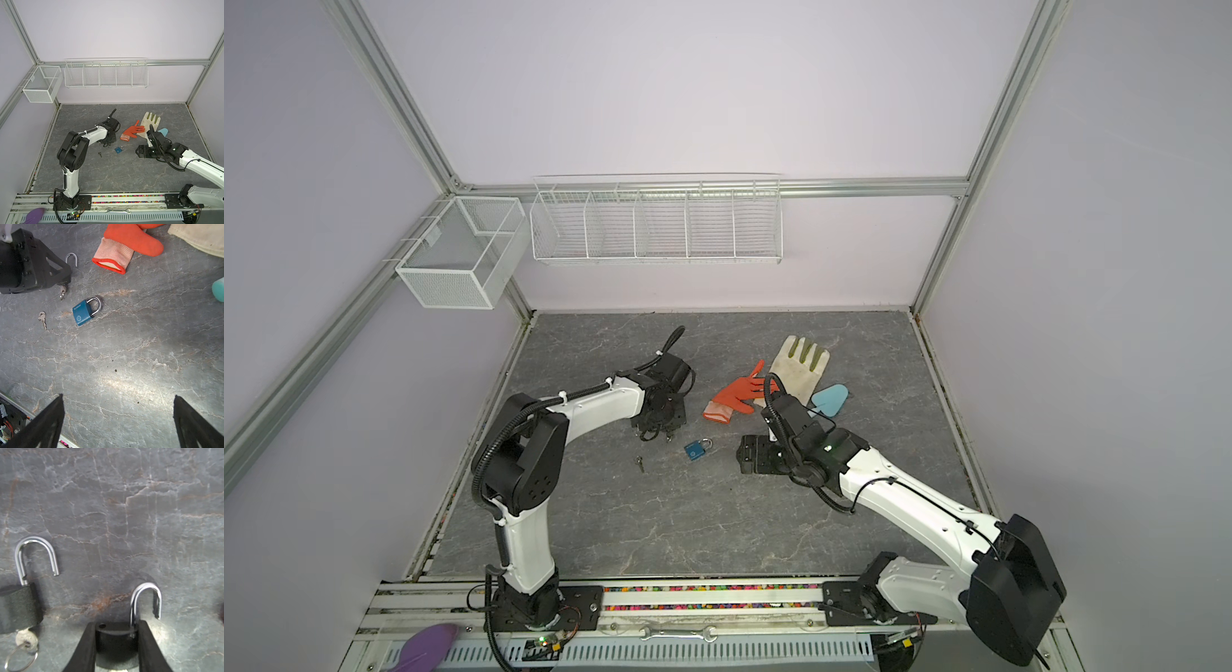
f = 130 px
Fingertips to the blue padlock at x=82, y=313, what's the distance?
(A) 34.4 centimetres
(B) 18.1 centimetres
B
How far left/right must the TCP travel to sit in line with the loose key at x=42, y=318?
(A) 18.3 centimetres to the left
(B) 18.3 centimetres to the right
A
Project the fingertip-to-loose key at x=42, y=318 vector onto the approach axis: how long is it?
(A) 2.9 centimetres
(B) 5.7 centimetres
(C) 11.5 centimetres
(D) 22.9 centimetres
D
